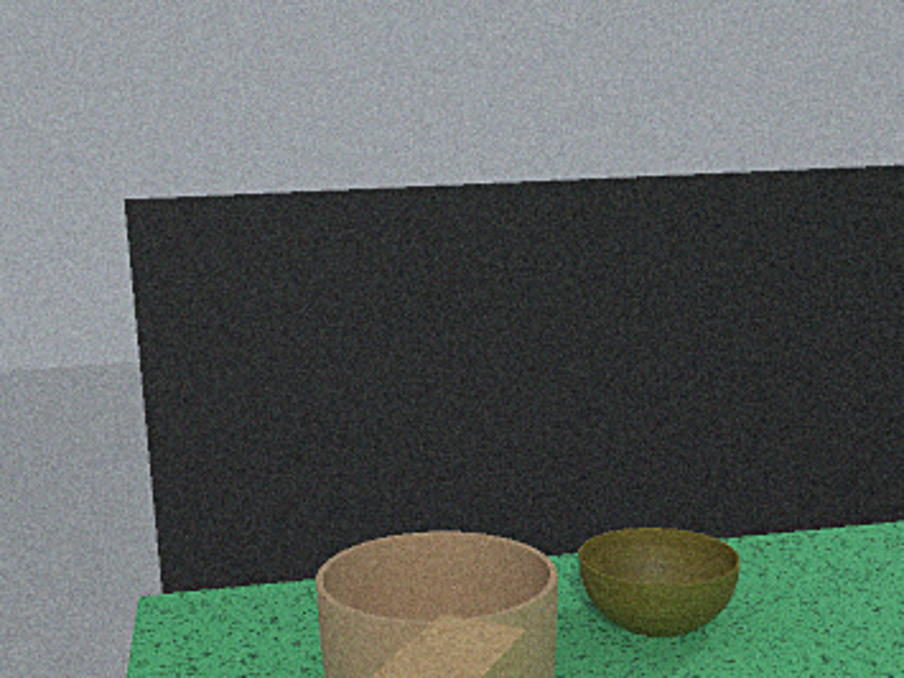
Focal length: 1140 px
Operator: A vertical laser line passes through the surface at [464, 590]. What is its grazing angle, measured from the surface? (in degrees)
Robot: 2°.
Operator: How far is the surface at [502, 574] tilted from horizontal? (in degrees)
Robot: 89°.
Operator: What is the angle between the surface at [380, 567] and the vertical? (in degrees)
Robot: 1°.
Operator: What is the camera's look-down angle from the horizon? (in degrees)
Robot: 10°.
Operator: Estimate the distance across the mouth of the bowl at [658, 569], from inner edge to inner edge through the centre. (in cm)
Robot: 9.0 cm.
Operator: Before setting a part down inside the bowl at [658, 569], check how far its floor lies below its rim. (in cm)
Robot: 3.5 cm.
